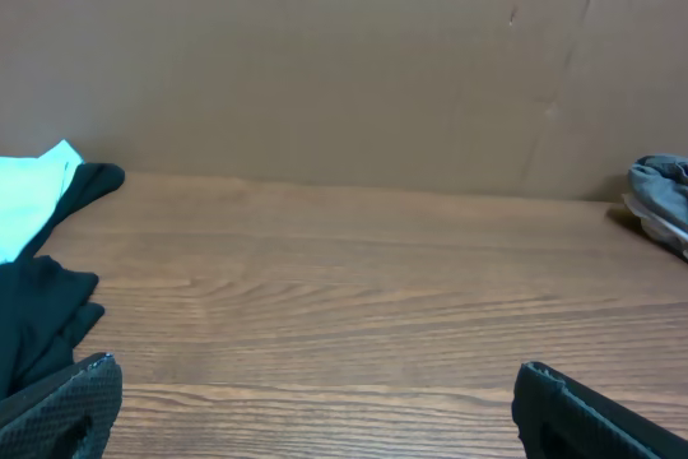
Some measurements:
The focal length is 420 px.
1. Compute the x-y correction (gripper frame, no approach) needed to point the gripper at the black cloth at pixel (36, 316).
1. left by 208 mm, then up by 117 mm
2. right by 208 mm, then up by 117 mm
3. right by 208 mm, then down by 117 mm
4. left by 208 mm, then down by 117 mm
4.
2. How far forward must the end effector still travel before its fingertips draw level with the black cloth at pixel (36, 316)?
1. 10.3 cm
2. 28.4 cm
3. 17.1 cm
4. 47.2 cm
3.
